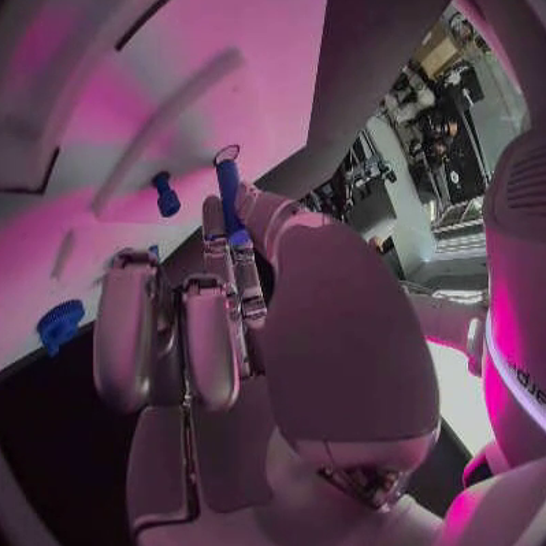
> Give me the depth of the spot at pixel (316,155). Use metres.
0.281
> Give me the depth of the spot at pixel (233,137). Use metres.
0.117
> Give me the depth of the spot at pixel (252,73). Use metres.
0.076
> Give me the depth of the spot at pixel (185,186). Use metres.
0.129
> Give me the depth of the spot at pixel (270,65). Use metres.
0.076
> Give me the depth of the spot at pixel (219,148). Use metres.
0.117
